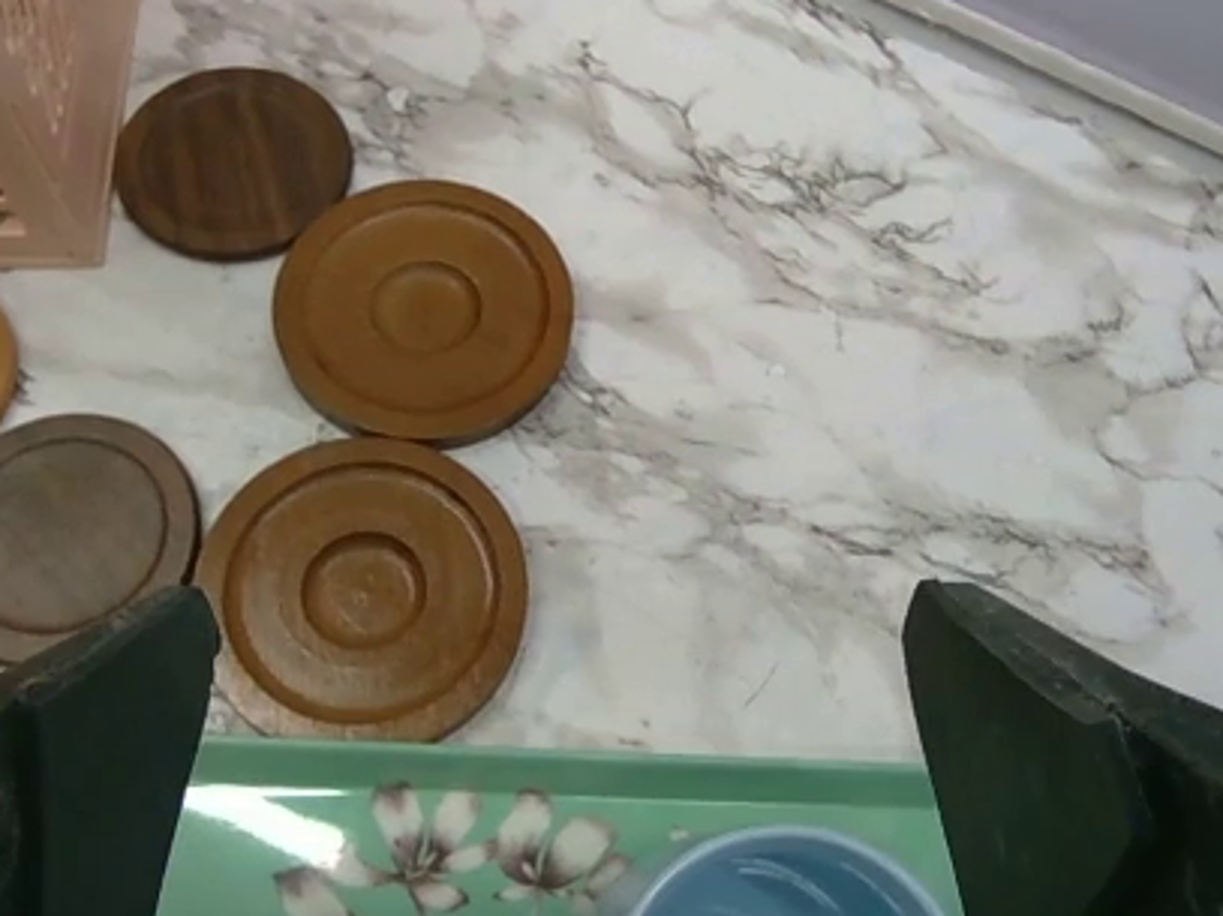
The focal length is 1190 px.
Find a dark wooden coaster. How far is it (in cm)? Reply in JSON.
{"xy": [235, 154], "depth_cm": 45.8}
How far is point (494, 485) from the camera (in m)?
0.419
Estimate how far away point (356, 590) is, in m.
0.396
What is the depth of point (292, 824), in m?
0.366
